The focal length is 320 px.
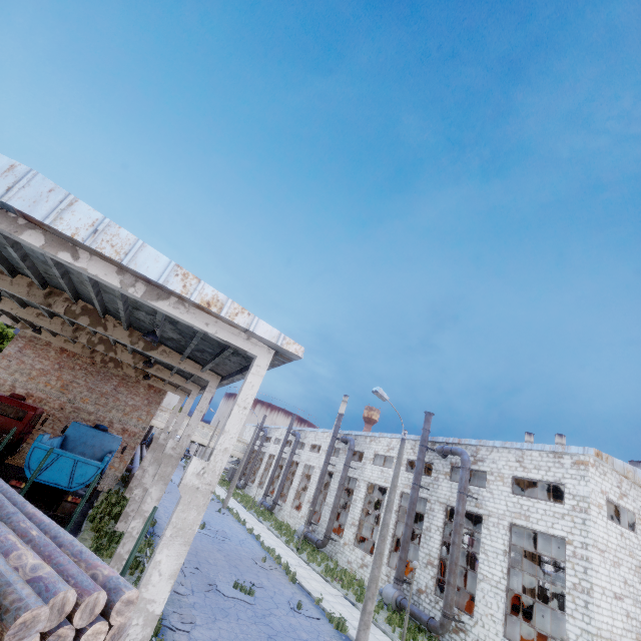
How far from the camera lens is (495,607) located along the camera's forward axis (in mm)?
16797

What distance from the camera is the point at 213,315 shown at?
321 inches

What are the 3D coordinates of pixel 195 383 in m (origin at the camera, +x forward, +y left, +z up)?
(19.67, 7.65, -3.84)

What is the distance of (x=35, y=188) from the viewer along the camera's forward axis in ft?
22.2

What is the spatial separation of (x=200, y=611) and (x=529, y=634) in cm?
1782

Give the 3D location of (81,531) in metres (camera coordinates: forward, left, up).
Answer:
(14.13, 10.53, -9.30)

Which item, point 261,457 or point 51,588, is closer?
point 51,588

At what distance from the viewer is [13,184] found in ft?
21.6

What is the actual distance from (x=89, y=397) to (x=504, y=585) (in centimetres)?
2852

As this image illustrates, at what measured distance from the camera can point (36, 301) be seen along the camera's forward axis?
12219mm

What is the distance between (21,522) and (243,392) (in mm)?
4460

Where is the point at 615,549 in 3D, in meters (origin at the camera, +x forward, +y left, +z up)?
(15.63, -14.39, -11.16)

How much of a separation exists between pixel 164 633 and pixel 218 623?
2.36 m

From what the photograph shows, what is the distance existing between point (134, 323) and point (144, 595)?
30.8 ft

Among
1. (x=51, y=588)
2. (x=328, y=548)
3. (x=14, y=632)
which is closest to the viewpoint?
(x=14, y=632)

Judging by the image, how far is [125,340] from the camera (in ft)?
43.6

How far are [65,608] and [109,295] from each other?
9860mm

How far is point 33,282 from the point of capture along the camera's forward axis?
12.3m

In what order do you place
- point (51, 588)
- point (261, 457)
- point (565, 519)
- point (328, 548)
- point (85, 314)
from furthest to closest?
point (261, 457) > point (328, 548) > point (565, 519) > point (85, 314) > point (51, 588)

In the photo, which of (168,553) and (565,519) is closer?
(168,553)

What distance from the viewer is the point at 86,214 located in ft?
23.3

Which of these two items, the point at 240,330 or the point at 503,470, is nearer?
the point at 240,330

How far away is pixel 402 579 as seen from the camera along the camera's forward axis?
2091 cm
